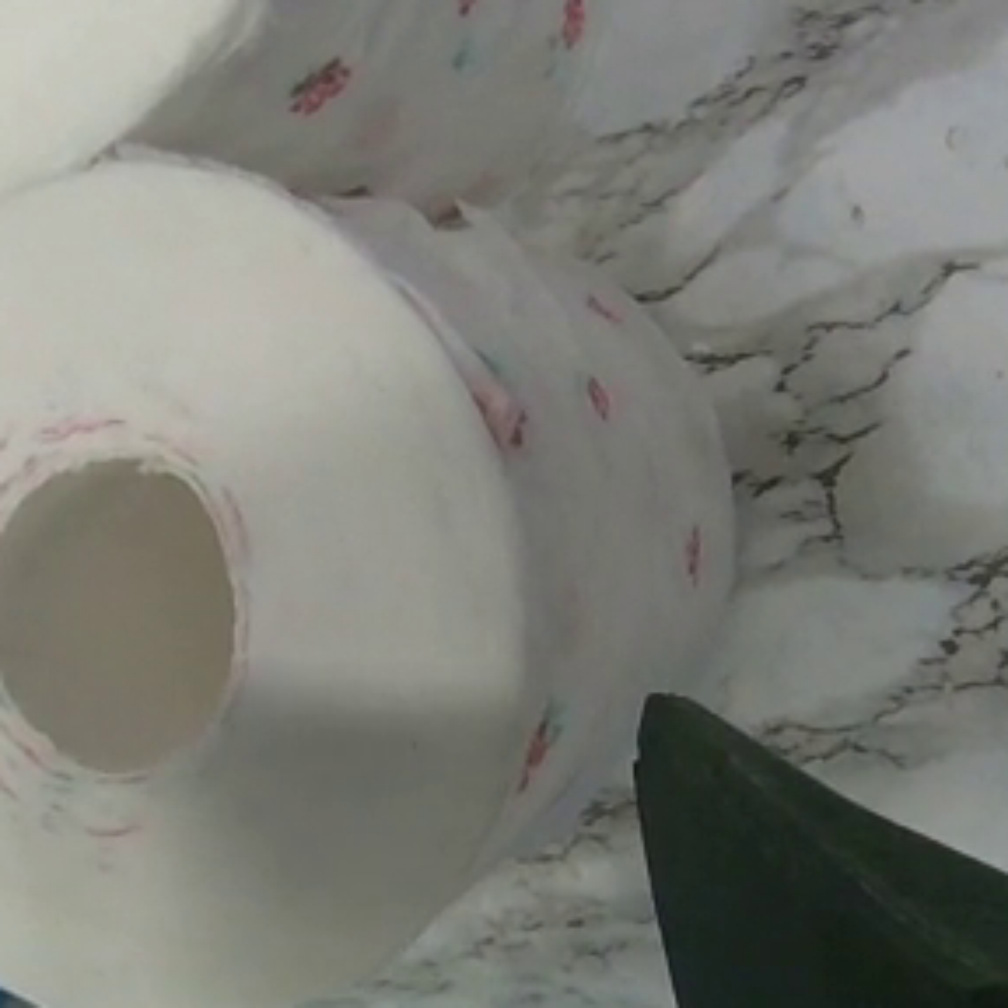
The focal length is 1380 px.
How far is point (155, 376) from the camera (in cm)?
16.3
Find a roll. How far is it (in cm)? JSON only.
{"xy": [281, 530], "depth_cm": 15.7}
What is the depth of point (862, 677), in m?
0.240
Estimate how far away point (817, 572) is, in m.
0.242
